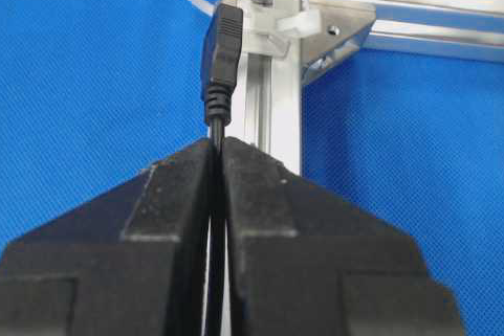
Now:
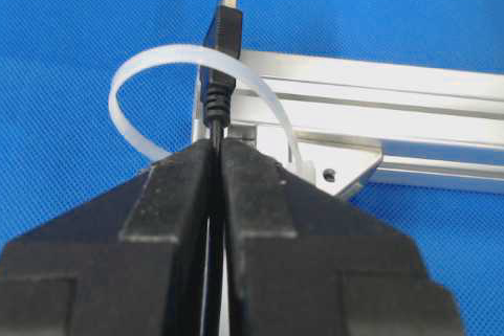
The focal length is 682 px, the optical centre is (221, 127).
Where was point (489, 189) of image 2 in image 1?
[466, 57]
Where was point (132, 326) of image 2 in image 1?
on the gripper
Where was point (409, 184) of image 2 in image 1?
[398, 51]
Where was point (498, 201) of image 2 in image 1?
[473, 68]
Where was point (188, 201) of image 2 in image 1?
on the gripper
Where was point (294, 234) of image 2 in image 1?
on the gripper
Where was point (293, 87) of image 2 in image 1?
out of view
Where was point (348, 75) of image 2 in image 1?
out of view
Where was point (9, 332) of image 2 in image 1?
on the gripper
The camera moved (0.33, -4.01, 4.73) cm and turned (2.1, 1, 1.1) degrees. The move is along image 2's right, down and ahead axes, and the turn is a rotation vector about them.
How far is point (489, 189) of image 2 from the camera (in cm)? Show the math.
Same point in image 1: (466, 57)
Lens distortion: small
Without the rotation = (466, 57) rotated by (-2.1, -1, -1.1) degrees = (451, 78)
Disparity in y = 78 - 189 = -111 px
Pixels from centre = 78 - 127 = -49 px
Depth = (focal length * move down - pixels from centre * move ahead) / disparity = (682 * (-4.01) - (-49) * 4.73) / (-111) = (-2734.82 - (-231.77)) / (-111) = -2503.05 / (-111) = 22.6 cm
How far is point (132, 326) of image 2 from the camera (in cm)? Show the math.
Same point in image 1: it moves with the camera, so can't triangulate
Estimated depth ~ 8.1 cm
